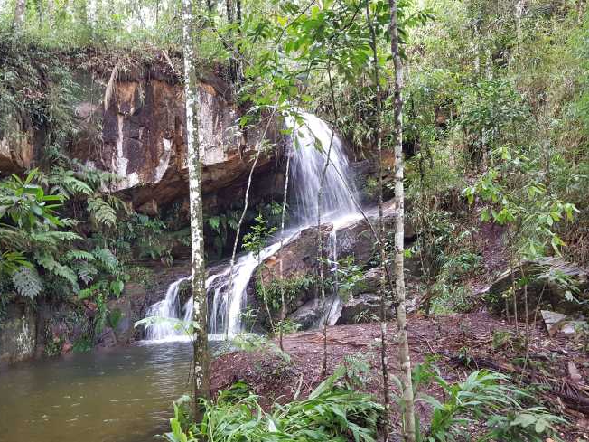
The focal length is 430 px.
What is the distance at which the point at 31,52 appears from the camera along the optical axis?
9.39 meters

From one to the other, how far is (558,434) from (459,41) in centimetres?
955

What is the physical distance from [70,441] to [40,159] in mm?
7132

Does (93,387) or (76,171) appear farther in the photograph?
(76,171)

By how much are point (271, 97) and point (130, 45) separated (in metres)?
8.19

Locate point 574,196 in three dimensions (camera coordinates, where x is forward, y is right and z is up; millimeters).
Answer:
(5716, 3503, 306)

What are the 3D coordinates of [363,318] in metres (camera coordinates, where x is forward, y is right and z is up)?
(7.90, 1.23, -1.75)

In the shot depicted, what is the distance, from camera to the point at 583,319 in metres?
4.90

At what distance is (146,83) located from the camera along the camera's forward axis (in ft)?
35.3

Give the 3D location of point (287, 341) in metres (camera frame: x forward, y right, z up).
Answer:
(5.95, -0.10, -1.65)

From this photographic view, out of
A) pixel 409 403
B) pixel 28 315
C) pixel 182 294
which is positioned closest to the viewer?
pixel 409 403

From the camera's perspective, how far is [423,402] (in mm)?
3755

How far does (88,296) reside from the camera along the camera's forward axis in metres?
9.71

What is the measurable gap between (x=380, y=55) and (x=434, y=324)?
3.40m

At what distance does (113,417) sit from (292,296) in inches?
204

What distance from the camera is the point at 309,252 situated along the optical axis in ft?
33.8

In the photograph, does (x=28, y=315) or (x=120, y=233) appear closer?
(x=28, y=315)

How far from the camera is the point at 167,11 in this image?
1206 cm

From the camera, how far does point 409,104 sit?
6.48 m

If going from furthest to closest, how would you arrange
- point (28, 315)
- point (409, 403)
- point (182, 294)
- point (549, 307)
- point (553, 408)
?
point (182, 294) → point (28, 315) → point (549, 307) → point (553, 408) → point (409, 403)

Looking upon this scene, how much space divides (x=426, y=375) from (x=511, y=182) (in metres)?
3.17

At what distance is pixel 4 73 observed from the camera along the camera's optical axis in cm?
885

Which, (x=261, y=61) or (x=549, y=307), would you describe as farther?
(x=549, y=307)
